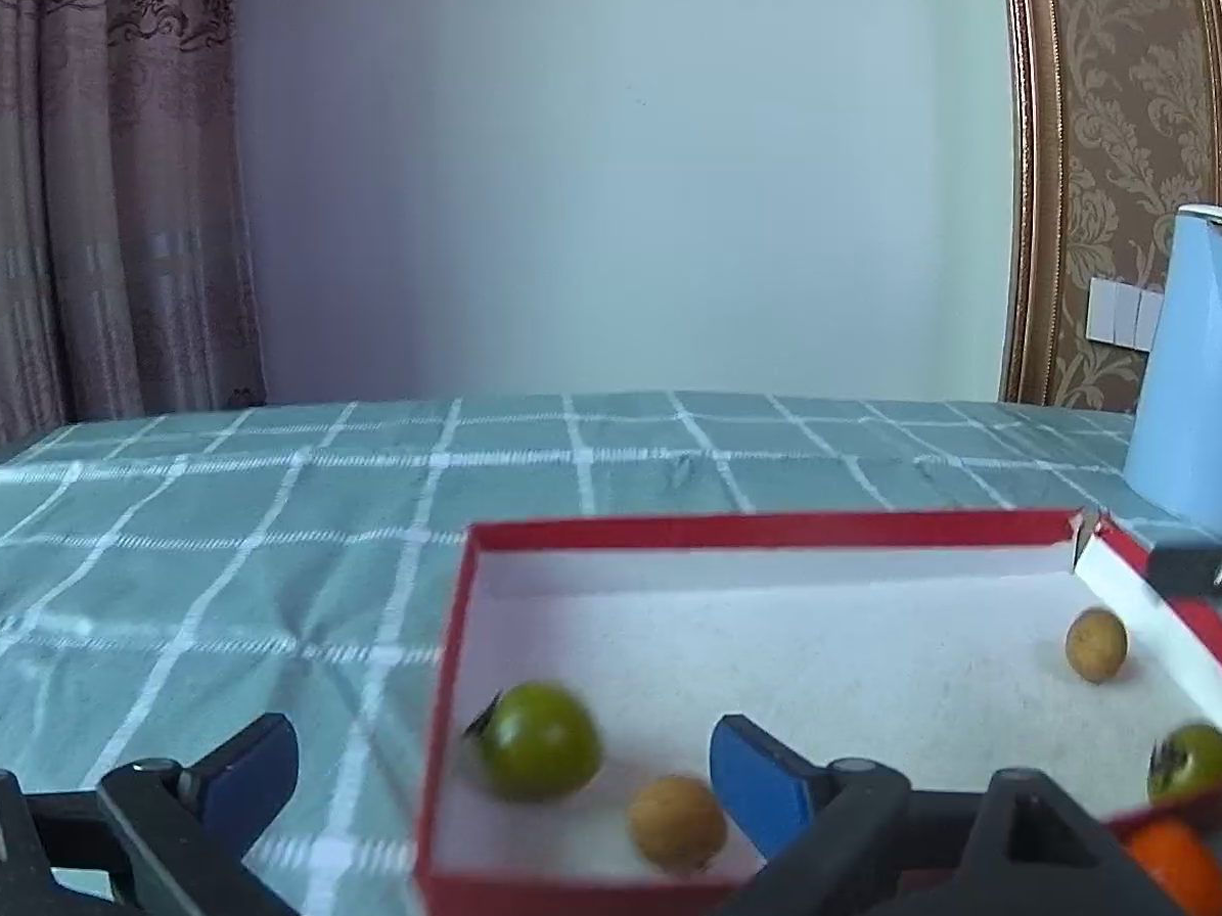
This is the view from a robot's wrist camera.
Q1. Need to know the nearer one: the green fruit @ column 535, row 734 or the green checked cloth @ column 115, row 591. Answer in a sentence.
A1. From the camera's viewpoint, the closer of the green fruit @ column 535, row 734 and the green checked cloth @ column 115, row 591 is the green fruit.

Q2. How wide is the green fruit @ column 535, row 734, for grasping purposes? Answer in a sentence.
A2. The physical width of the green fruit @ column 535, row 734 comes out to 3 cm.

